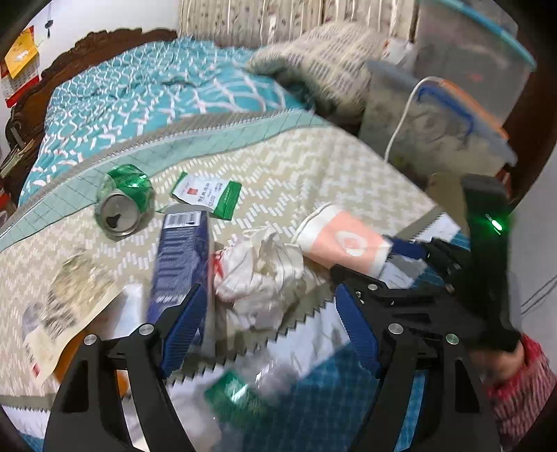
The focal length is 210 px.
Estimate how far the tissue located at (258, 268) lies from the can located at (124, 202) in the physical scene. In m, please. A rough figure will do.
0.18 metres.
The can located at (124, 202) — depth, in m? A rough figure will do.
0.20 metres.
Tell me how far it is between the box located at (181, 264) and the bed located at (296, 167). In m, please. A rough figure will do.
0.23 metres.
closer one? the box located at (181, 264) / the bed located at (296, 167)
The box.
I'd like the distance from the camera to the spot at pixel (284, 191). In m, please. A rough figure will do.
0.28 metres.
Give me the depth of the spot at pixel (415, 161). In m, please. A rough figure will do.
0.45 metres.
